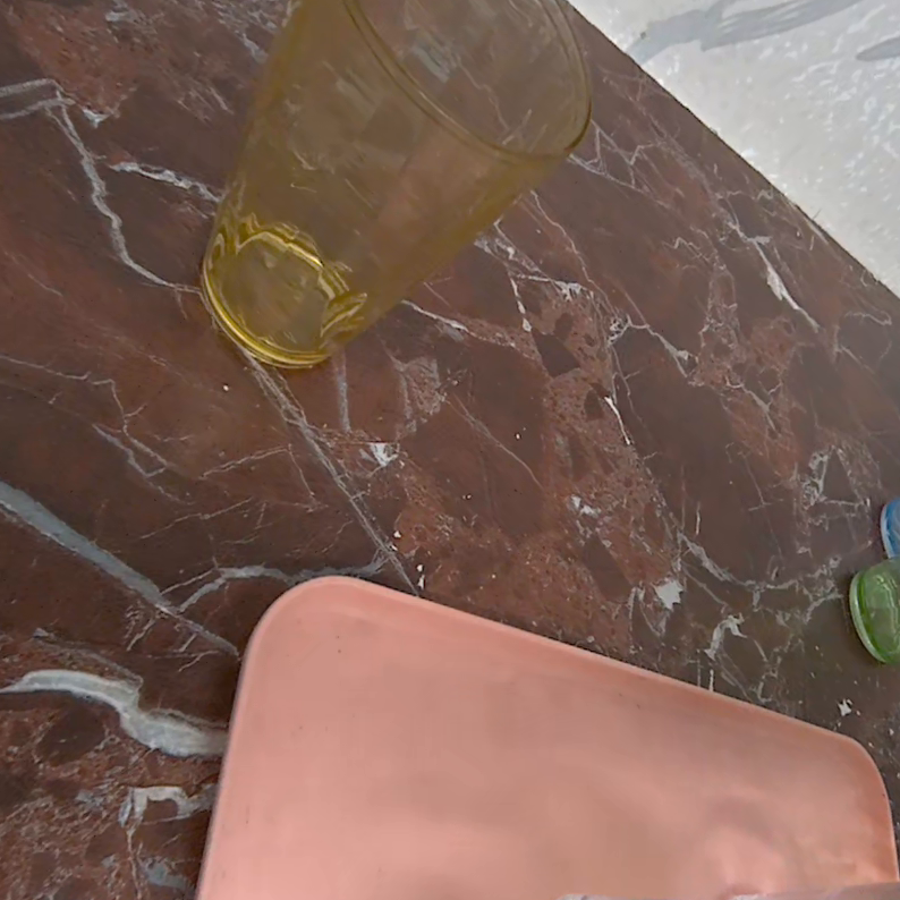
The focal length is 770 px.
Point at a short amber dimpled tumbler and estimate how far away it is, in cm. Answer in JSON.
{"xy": [418, 113], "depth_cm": 18.8}
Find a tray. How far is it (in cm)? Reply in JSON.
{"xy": [464, 770], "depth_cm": 29.2}
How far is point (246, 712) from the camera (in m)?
0.250
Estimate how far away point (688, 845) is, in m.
0.351
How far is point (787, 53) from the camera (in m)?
0.570
